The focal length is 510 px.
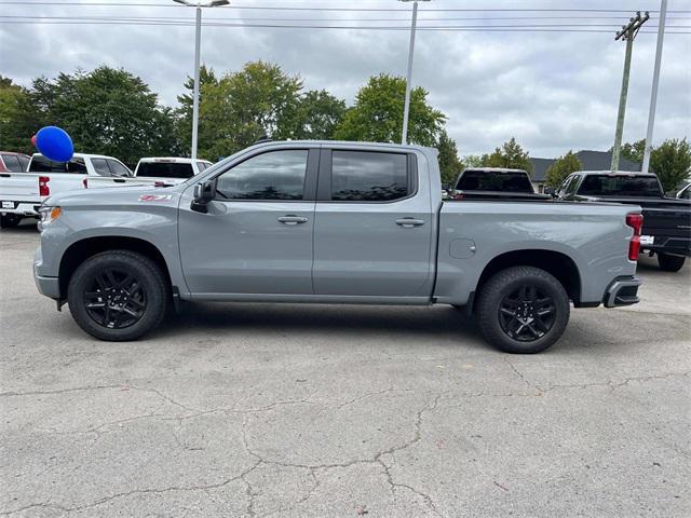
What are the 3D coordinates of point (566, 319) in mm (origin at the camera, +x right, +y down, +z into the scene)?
(2105, 582, 4891)

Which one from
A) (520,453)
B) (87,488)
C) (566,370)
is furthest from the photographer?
(566,370)

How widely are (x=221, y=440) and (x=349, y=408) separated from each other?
93 cm

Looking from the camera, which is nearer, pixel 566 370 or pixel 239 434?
pixel 239 434

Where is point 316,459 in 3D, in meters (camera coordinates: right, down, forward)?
(-0.17, 1.16, 2.98)

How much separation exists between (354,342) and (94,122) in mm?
38186

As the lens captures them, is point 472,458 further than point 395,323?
No

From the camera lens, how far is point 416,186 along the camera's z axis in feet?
16.2

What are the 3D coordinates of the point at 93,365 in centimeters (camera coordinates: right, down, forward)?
(-212, 89, 430)

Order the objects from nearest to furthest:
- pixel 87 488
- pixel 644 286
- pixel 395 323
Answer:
pixel 87 488, pixel 395 323, pixel 644 286

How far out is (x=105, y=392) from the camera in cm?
378

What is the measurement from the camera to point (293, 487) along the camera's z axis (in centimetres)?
270

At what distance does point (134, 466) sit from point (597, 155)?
81.8 meters

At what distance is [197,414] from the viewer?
3467 mm

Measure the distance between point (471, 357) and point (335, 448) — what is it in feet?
7.03

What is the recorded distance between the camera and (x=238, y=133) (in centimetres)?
4462

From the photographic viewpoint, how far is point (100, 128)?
3756 centimetres

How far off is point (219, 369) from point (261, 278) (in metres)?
0.97

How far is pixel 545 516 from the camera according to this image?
99.7 inches

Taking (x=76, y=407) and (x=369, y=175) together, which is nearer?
(x=76, y=407)

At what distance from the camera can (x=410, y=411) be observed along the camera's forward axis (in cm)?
362

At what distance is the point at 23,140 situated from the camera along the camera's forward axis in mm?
36688

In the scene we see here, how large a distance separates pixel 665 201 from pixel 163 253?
930cm
